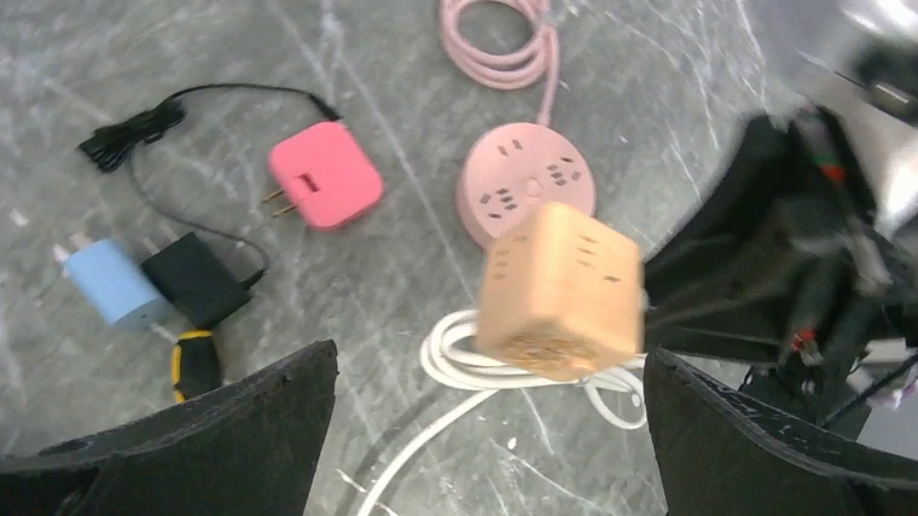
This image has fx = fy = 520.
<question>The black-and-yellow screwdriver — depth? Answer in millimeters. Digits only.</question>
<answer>295</answer>
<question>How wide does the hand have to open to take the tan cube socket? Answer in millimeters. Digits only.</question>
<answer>69</answer>
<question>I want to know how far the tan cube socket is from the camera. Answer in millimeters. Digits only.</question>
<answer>198</answer>
